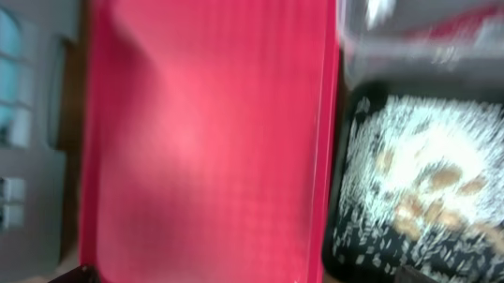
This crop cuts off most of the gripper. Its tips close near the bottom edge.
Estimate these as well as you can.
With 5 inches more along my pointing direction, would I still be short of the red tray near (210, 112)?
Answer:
Yes
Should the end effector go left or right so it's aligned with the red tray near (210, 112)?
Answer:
Left
